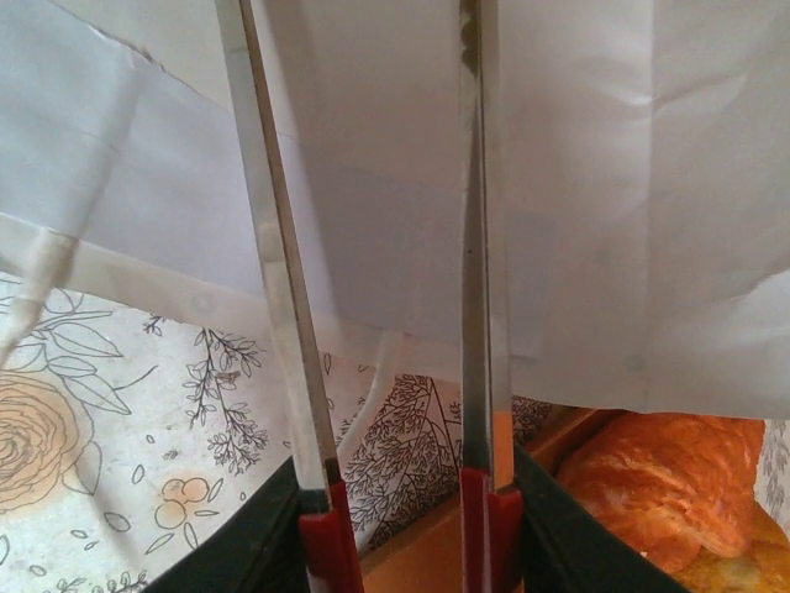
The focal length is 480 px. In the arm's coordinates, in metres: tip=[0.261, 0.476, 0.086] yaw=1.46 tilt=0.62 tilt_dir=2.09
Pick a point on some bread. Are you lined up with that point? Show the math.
Bread: at (664, 481)
Where the gripper would land if it went straight down: (293, 376)
Gap right in the image: about 0.150 m
Gap up in the image: about -0.061 m
Image right, in the arm's axes = (cos(yaw), sin(yaw)) = (cos(1.46), sin(1.46)) = (0.111, 0.994)
Image up, in the arm's axes = (-sin(yaw), cos(yaw)) = (-0.994, 0.111)
Move = gap right * image right + gap up * image up = 0.150 * (0.111, 0.994) + (-0.061) * (-0.994, 0.111) = (0.077, 0.142) m
Goal = tip + move = (0.261, 0.476) + (0.077, 0.142) = (0.338, 0.618) m
Distance to move = sqrt(0.077^2 + 0.142^2) = 0.162 m
Lined up (within 0.02 m)? 0.162 >= 0.02, so no
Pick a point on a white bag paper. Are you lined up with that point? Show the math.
White bag paper: at (646, 122)
Where the gripper would land if it went straight down: (293, 376)
Gap right in the image: about 0.159 m
Gap up in the image: about 0.095 m
Image right, in the arm's axes = (cos(yaw), sin(yaw)) = (cos(1.46), sin(1.46)) = (0.111, 0.994)
Image up, in the arm's axes = (-sin(yaw), cos(yaw)) = (-0.994, 0.111)
Move = gap right * image right + gap up * image up = 0.159 * (0.111, 0.994) + 0.095 * (-0.994, 0.111) = (-0.077, 0.169) m
Goal = tip + move = (0.261, 0.476) + (-0.077, 0.169) = (0.184, 0.645) m
Distance to move = sqrt((-0.077)^2 + 0.169^2) = 0.186 m
Lined up (within 0.02 m)? 0.186 >= 0.02, so no
